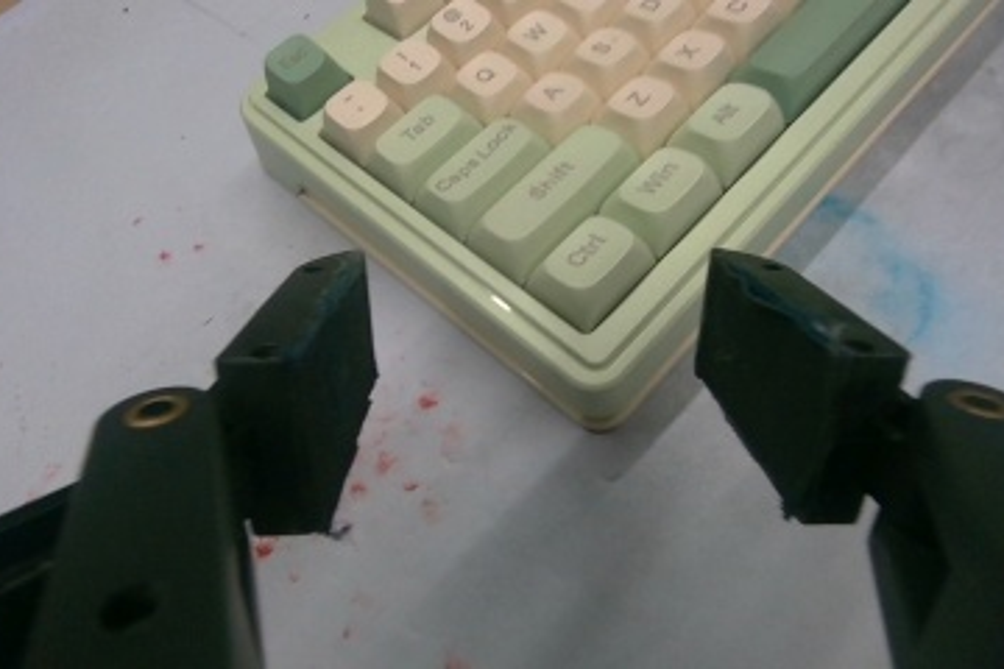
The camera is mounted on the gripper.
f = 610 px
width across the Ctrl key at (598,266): 2.3 cm
